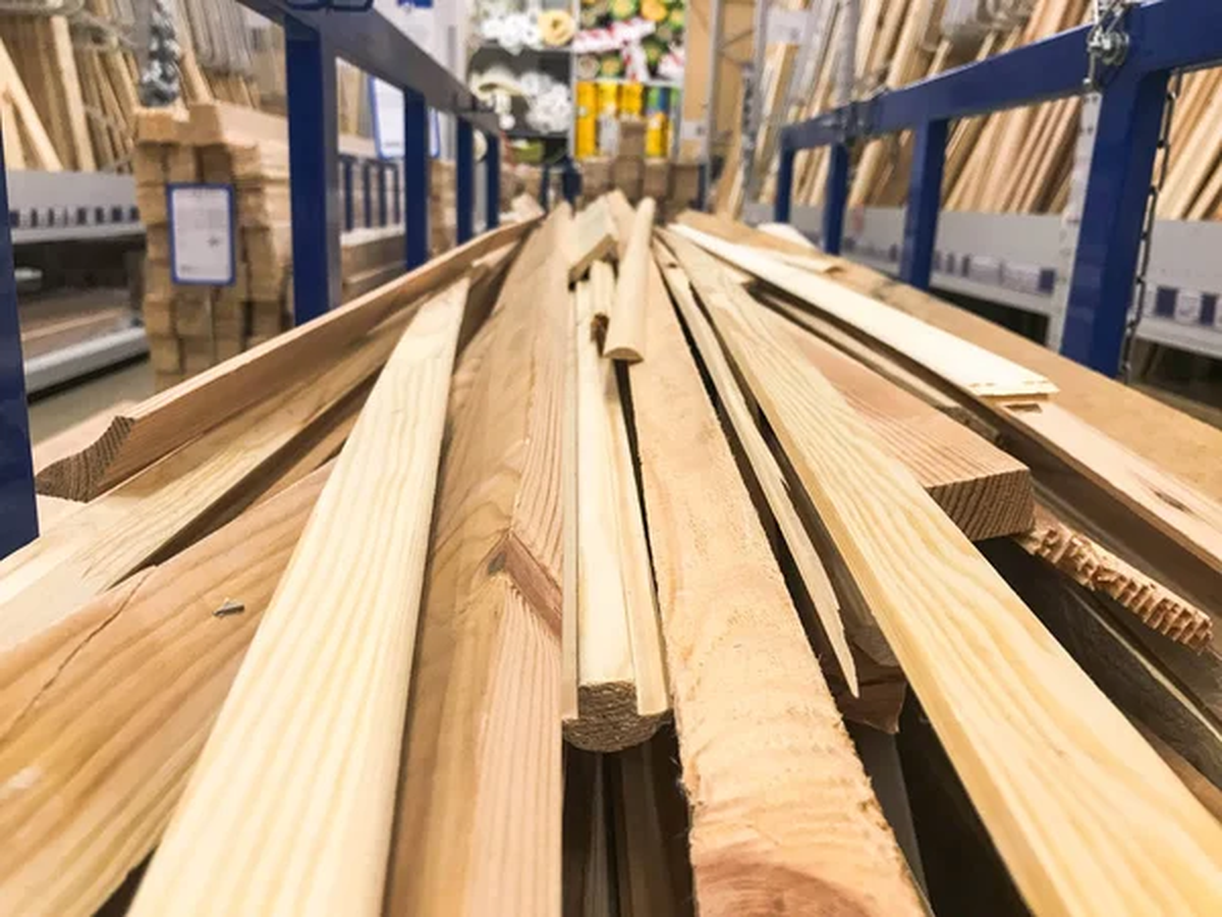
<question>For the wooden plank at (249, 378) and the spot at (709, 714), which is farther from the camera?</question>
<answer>wooden plank at (249, 378)</answer>
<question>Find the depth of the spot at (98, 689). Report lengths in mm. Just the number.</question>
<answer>2597</answer>
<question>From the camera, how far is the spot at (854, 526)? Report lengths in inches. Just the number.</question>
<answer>110.5</answer>
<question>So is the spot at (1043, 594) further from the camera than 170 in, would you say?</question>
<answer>Nope.</answer>
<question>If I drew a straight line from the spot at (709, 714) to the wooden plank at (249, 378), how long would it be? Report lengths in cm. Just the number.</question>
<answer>144.7</answer>
